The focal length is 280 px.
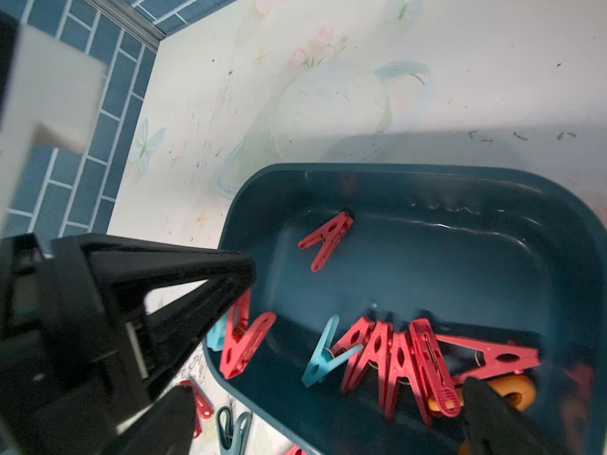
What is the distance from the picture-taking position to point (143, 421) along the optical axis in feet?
0.26

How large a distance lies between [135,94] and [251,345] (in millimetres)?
623

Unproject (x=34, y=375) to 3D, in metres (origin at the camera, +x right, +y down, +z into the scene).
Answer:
(-0.076, 0.039, 0.083)

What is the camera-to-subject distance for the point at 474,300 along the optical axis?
0.18 m

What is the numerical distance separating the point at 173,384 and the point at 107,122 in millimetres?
505

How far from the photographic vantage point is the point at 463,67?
0.23 metres

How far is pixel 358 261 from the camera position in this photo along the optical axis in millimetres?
234

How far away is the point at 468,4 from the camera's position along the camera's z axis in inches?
9.24

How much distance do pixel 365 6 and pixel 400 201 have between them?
227 mm

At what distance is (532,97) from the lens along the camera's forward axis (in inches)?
7.49

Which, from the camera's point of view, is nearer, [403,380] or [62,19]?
[403,380]

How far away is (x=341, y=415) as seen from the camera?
189 millimetres

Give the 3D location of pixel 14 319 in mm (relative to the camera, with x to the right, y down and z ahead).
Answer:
(-83, 25, 85)

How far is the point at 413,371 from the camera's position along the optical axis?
0.18 metres

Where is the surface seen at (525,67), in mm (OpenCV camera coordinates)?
(164, -110, 198)

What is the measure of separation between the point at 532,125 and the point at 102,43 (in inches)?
28.25

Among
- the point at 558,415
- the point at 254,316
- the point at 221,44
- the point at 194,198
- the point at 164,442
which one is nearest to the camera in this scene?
the point at 164,442

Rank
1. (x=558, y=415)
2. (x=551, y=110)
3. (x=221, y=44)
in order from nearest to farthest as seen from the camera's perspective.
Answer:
(x=558, y=415)
(x=551, y=110)
(x=221, y=44)

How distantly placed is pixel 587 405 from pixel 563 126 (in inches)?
6.27

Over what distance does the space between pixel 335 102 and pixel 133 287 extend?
0.26 meters

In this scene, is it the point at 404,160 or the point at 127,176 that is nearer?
the point at 404,160

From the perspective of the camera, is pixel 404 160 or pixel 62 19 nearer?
pixel 404 160

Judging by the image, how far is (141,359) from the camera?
4.41 inches
